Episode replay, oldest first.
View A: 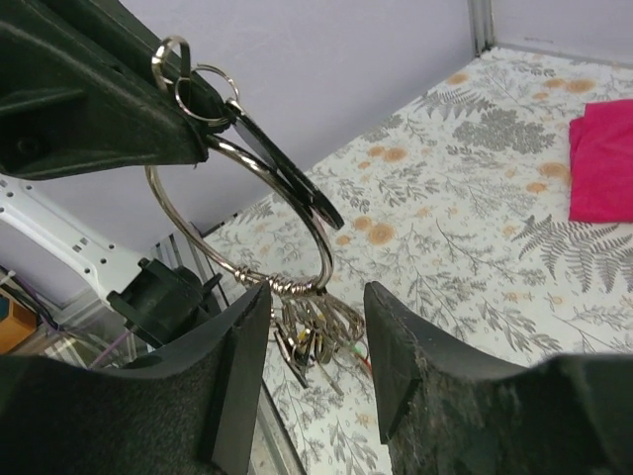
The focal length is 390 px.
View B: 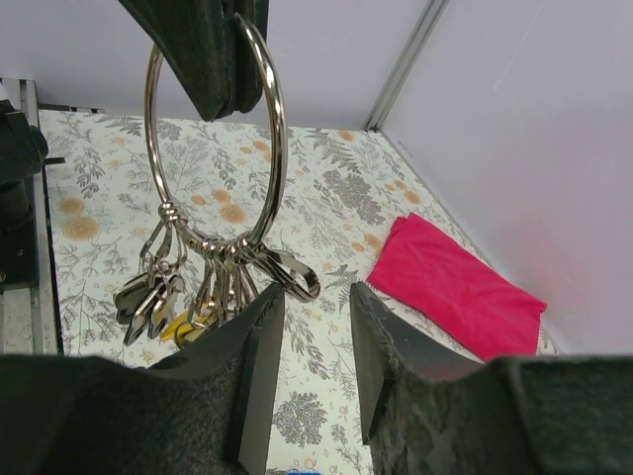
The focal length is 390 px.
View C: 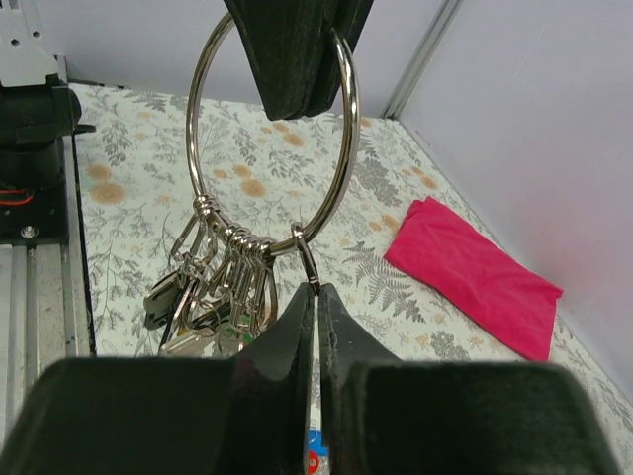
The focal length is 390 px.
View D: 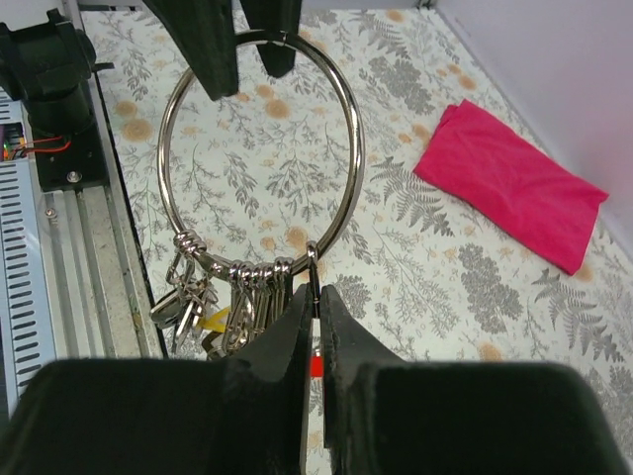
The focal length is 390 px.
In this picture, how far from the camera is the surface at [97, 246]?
about 42.4 centimeters
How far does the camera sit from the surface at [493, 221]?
about 58.5 centimeters
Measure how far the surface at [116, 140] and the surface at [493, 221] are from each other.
about 54.2 centimeters
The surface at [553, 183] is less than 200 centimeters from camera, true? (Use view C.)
yes
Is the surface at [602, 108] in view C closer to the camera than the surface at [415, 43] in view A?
yes
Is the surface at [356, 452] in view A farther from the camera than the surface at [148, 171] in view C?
no
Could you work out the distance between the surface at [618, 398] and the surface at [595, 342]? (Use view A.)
about 40.1 centimeters
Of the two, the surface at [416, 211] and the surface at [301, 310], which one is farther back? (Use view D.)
the surface at [416, 211]
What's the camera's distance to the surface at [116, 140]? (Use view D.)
about 49.6 centimeters
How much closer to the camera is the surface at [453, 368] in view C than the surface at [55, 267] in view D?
36.9 centimeters
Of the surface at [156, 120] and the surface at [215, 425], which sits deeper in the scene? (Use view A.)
the surface at [156, 120]
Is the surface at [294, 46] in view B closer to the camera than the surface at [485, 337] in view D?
no
